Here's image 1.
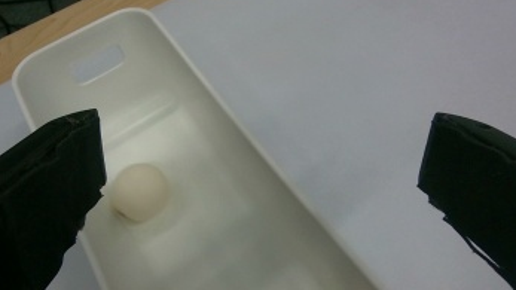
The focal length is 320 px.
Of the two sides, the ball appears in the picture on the left.
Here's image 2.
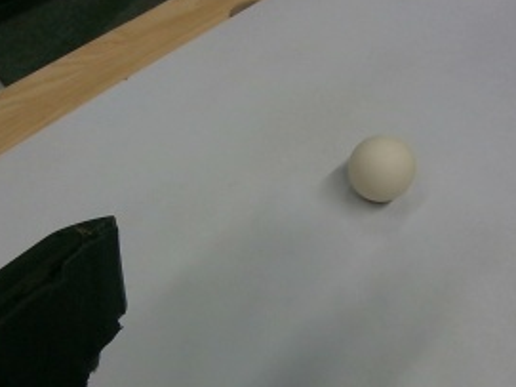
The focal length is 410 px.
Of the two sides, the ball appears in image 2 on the right.
